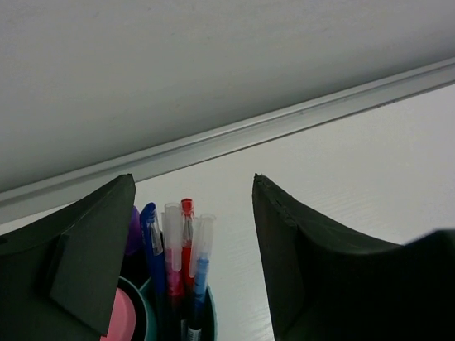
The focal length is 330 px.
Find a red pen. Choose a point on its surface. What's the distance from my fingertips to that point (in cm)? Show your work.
Where the fingertips would meet: at (190, 183), depth: about 14.9 cm
Red pen: at (188, 208), depth: about 22.0 cm
Ahead = object depth - fingertip depth = 22.0 - 14.9 = 7.1 cm
Right of the fingertips: about -0.5 cm
Down from the fingertips: about 2.6 cm
Distance = sqrt(ahead^2 + right^2 + down^2) = sqrt(7.1^2 + (-0.5)^2 + 2.6^2) = 7.6 cm
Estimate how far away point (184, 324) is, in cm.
23.4
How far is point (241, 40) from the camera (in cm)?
35.6
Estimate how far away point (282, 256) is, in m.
0.095
